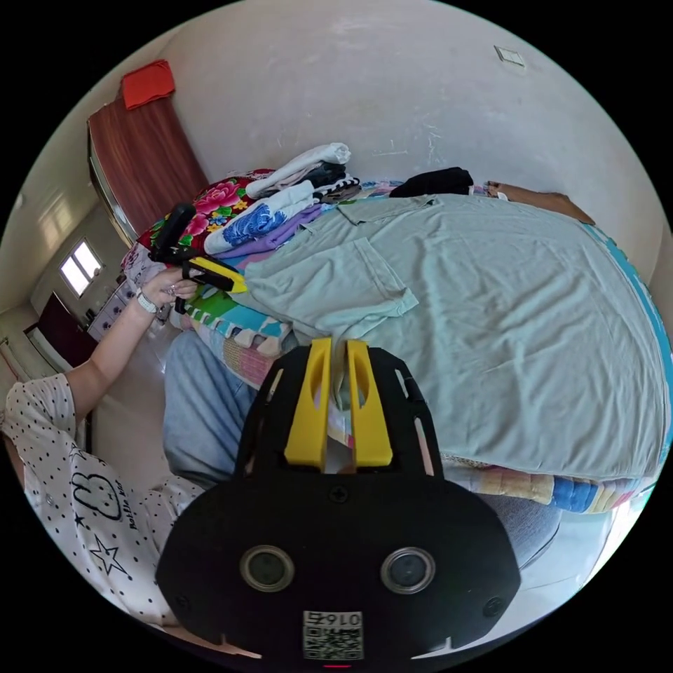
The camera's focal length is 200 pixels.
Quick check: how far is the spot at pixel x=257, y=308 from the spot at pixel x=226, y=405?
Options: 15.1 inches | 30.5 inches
15.1 inches
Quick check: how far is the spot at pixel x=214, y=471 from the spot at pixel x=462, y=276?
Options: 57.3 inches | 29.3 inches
29.3 inches
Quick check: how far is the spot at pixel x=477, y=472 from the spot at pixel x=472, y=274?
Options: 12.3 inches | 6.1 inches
12.3 inches
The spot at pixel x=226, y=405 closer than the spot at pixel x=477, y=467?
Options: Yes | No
No
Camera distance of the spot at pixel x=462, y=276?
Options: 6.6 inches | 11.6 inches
11.6 inches
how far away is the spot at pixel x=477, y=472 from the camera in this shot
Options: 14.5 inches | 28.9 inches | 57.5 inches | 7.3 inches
7.3 inches
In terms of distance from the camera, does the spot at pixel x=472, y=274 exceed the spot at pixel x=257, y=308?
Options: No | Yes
No
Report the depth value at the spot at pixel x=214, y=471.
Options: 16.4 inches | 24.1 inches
16.4 inches
